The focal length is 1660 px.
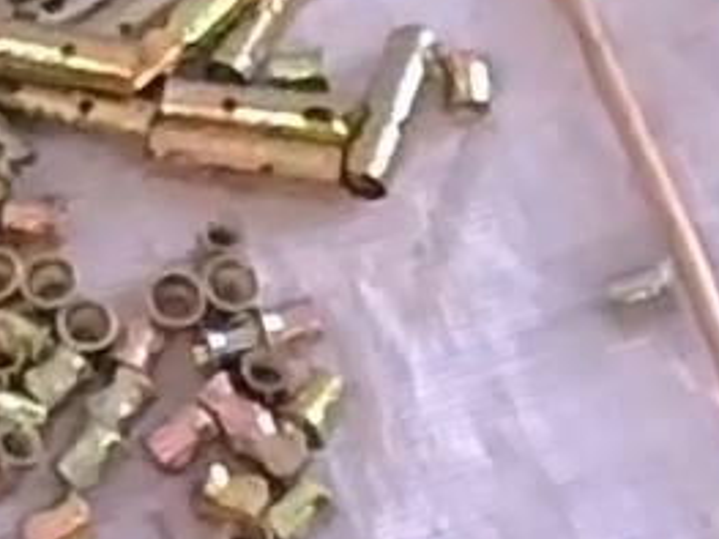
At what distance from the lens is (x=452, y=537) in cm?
32.4

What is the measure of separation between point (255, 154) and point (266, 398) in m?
0.054

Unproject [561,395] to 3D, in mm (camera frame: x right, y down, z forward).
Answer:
(38, 24, 336)

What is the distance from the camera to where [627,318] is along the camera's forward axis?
0.343 metres

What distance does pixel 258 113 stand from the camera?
0.355 metres

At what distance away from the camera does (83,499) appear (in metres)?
0.314

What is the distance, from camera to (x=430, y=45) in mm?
368

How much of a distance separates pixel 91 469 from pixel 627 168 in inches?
5.06

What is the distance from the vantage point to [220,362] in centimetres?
32.8

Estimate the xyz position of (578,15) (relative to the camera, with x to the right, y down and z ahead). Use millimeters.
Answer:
(48, -57, 382)

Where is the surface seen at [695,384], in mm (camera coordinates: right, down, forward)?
(62, 21, 335)

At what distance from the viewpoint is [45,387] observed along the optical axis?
32.2 cm

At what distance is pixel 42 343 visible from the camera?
326mm

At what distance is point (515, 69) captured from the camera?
37.4 centimetres
